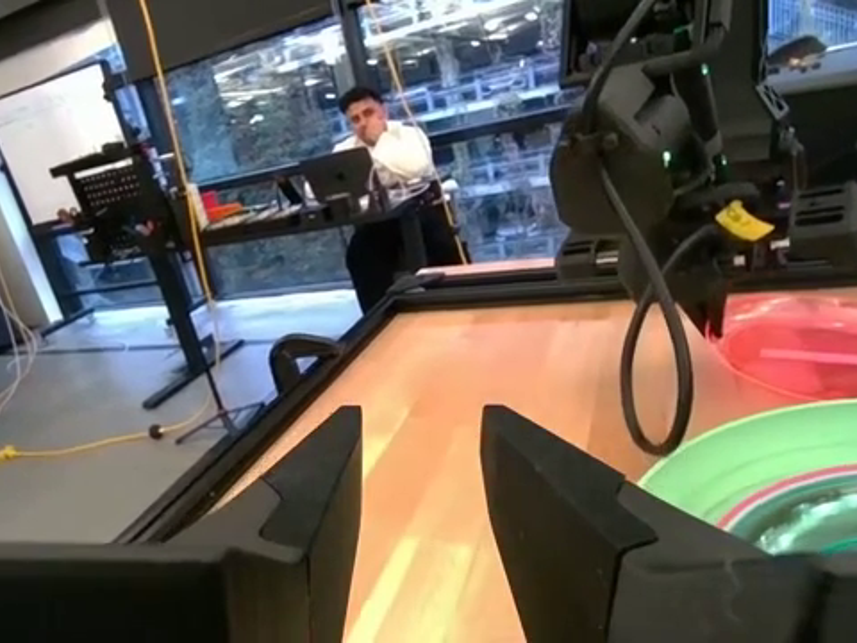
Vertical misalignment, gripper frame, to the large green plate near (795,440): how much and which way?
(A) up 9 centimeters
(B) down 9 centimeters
B
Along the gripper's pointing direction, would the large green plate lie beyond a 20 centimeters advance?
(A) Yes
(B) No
B
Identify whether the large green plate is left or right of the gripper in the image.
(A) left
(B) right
B
